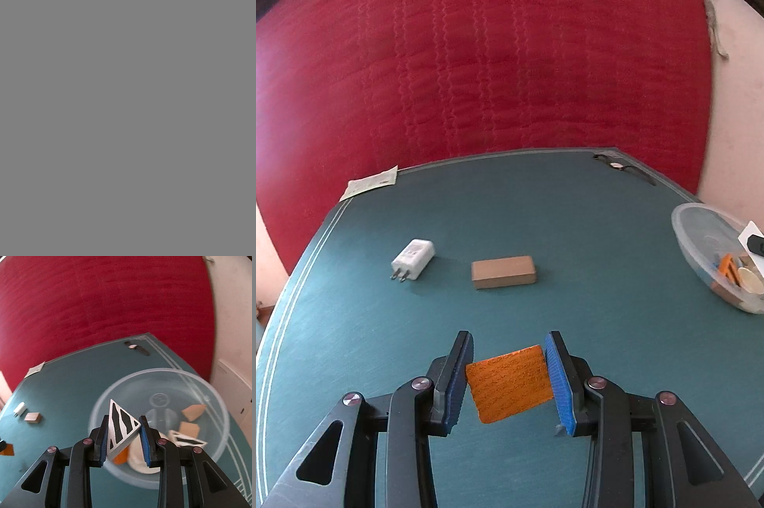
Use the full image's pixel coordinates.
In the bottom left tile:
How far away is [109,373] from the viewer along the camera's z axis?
1.134 ft

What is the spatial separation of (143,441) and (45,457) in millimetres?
72

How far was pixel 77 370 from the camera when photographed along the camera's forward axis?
1.358ft

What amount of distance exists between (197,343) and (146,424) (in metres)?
0.760

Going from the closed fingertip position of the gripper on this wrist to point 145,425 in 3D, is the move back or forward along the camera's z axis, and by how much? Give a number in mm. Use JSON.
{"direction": "back", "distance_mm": 31}

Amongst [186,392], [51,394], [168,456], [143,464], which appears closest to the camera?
[168,456]

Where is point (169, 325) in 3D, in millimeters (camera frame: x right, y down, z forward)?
(242, -314, 585)

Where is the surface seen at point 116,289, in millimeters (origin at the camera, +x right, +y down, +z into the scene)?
(-46, -463, 465)

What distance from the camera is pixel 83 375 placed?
37.5 cm

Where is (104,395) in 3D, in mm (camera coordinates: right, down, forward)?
(-41, 25, 221)

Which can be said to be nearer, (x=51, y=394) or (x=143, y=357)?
(x=51, y=394)

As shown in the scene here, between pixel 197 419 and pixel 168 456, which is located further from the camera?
pixel 197 419

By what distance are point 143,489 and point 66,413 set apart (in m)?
0.226

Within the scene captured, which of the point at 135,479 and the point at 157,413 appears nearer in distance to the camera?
the point at 135,479

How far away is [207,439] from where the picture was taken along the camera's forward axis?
0.460ft

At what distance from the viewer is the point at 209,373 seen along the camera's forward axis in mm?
782

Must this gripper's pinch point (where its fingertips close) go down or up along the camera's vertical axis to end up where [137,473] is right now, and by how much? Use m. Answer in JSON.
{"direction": "down", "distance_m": 0.081}

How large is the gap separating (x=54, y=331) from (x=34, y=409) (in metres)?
0.472

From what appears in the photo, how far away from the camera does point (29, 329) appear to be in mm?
501

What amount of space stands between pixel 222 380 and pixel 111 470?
896 mm

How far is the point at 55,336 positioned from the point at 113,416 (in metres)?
0.665

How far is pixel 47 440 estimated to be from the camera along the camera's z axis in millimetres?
190

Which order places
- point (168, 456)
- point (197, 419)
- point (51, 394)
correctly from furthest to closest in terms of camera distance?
point (51, 394)
point (197, 419)
point (168, 456)

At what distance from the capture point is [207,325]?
582mm

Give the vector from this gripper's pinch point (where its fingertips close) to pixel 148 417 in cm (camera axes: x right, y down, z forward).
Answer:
(4.1, 1.8, 7.4)

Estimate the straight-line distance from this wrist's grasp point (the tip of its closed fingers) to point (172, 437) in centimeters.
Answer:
6.8

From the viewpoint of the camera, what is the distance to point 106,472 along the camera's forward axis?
135 mm
